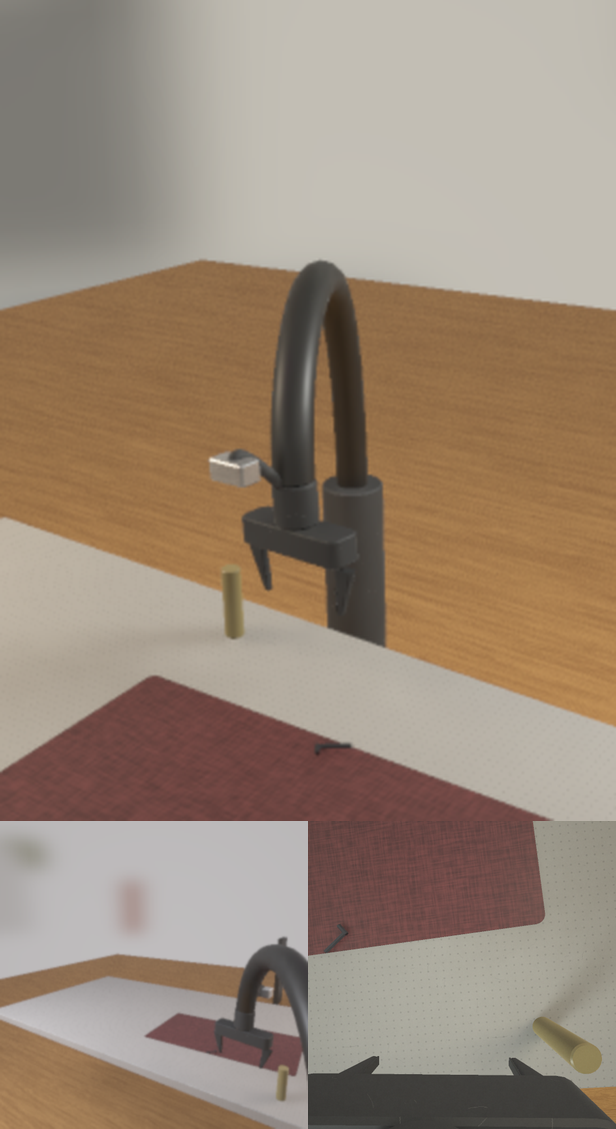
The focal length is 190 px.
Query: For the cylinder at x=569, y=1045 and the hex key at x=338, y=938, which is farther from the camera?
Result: hex key
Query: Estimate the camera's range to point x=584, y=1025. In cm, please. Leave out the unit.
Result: 22.5
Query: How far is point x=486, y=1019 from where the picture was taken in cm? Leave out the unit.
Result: 22.8
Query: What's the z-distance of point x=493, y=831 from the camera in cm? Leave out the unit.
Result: 22.3
